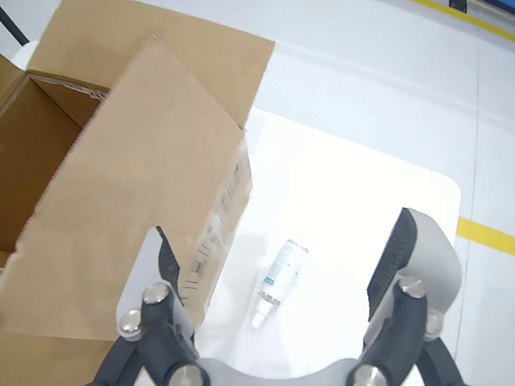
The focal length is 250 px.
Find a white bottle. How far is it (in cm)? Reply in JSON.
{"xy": [280, 278], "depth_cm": 35.9}
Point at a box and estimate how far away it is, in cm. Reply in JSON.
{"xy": [106, 55], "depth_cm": 29.5}
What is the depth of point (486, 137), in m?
1.352
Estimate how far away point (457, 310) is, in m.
1.015
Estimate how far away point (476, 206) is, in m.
1.202
